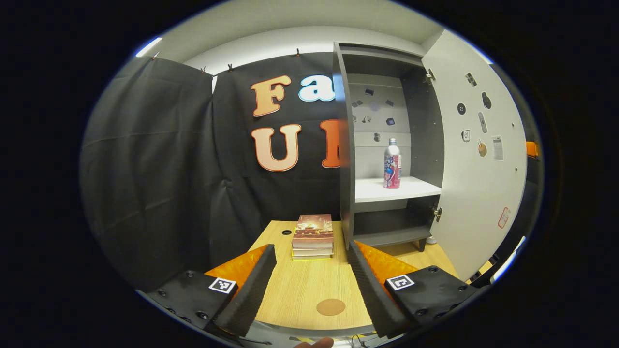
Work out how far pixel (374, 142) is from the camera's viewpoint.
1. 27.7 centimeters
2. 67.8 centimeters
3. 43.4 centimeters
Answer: 2
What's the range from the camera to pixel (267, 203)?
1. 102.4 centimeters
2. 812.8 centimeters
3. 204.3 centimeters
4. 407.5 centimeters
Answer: 1
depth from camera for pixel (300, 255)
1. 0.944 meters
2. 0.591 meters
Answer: 2
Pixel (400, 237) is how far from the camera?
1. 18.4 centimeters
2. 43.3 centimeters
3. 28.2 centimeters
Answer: 2
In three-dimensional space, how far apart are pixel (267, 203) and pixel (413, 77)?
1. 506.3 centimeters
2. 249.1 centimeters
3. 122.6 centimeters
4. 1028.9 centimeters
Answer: 3
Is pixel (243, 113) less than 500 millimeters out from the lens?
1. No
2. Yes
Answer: 1
